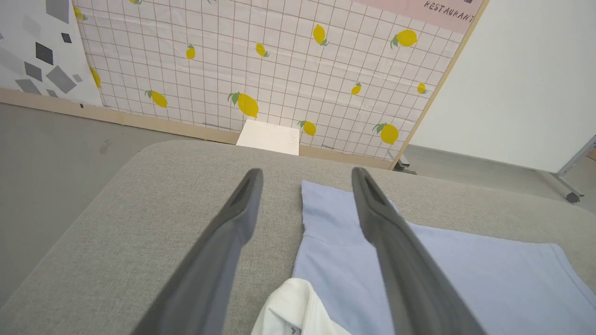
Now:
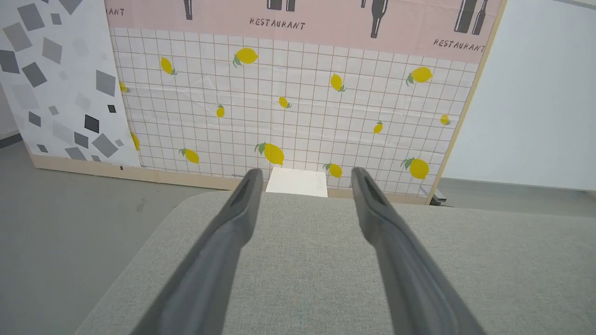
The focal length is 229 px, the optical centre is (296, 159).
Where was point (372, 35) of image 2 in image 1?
out of view
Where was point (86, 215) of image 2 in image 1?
[45, 155]
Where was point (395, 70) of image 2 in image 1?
[381, 29]
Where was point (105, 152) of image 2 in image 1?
[62, 88]
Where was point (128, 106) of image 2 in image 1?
[86, 36]
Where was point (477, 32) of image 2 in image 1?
[469, 1]
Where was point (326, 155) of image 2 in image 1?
[302, 112]
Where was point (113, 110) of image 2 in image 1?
[68, 40]
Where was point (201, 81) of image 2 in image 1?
[169, 14]
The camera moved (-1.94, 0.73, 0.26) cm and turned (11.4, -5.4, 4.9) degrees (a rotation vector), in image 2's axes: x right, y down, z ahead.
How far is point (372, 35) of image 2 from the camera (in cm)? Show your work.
In image 1: out of view, so can't triangulate
Estimated depth: about 69.1 cm
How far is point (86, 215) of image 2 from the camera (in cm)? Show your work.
In image 1: (45, 155)
Lens distortion: too large to triangulate
Estimated depth: about 79.4 cm
